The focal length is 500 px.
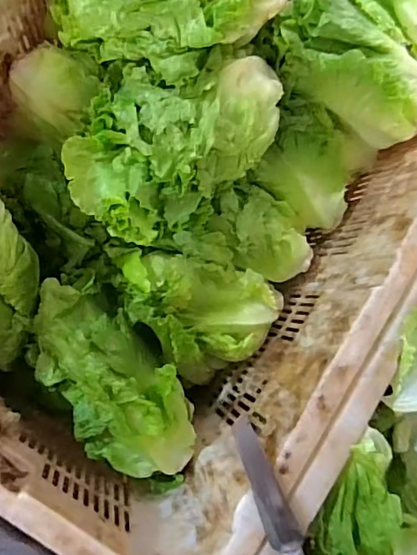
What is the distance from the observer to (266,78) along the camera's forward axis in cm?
48.0

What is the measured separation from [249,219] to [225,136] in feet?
0.378

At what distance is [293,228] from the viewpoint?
602 millimetres

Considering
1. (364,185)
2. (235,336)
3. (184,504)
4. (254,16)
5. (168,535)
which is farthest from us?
(364,185)

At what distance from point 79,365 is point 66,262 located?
15.3 centimetres

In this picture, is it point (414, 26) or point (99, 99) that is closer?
point (99, 99)

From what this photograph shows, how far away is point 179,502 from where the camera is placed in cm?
53.5

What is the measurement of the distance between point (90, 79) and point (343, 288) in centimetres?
34.7

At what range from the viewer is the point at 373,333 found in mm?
466

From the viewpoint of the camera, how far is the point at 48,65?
0.523 metres

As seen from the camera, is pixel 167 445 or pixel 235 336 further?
pixel 235 336

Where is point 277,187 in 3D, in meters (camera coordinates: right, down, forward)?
(0.077, -0.106, 0.577)

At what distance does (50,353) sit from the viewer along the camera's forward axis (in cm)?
50.8

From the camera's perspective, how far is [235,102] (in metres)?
0.461

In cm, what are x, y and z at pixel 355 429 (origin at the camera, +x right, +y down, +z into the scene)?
(12.3, 12.7, 46.5)

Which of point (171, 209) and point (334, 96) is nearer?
point (171, 209)

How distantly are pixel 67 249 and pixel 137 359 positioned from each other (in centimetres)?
15.6

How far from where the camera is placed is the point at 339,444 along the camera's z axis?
0.462m

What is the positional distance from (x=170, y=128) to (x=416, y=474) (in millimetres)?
422

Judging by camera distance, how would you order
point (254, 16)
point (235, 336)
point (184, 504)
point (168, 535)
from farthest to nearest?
point (235, 336) > point (184, 504) > point (168, 535) > point (254, 16)

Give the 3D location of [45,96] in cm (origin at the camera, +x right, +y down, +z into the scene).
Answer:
(-17.9, -20.1, 52.1)

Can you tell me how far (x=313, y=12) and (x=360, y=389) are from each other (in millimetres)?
344

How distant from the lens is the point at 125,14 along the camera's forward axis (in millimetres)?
399
